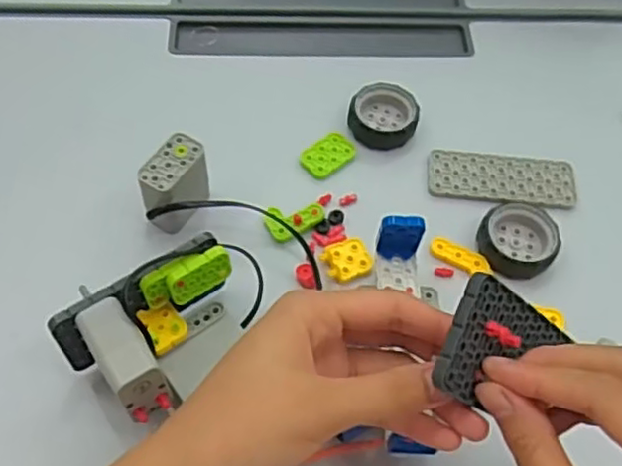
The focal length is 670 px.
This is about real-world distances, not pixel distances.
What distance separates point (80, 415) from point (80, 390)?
0.01m

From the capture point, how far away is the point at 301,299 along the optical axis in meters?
0.29

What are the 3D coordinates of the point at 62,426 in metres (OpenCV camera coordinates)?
(-0.140, 0.109, 0.370)

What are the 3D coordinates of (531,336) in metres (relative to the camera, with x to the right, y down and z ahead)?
(0.097, 0.046, 0.301)

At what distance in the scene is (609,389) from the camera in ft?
0.82

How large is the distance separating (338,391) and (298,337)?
1.13 inches

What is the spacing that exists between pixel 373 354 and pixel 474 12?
0.36 metres

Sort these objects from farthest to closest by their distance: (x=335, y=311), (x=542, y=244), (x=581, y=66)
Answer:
(x=581, y=66), (x=542, y=244), (x=335, y=311)

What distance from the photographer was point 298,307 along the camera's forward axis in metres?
0.28

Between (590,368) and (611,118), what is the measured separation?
32.1cm

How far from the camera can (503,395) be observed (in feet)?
0.88

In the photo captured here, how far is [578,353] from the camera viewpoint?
0.27 m

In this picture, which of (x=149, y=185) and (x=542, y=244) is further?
(x=542, y=244)

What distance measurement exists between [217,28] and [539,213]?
295 millimetres

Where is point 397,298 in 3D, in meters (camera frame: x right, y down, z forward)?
(0.037, 0.029, 0.292)

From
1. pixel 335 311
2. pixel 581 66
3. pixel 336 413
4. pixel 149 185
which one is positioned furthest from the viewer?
pixel 581 66

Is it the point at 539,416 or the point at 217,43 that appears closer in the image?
the point at 539,416

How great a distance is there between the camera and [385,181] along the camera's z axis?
470mm

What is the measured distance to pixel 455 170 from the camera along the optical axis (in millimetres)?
474

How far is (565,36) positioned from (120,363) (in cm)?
43.7

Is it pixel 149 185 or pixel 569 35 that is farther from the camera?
pixel 569 35

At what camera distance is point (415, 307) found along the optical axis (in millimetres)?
292

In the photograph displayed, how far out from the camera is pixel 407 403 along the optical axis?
0.27 meters
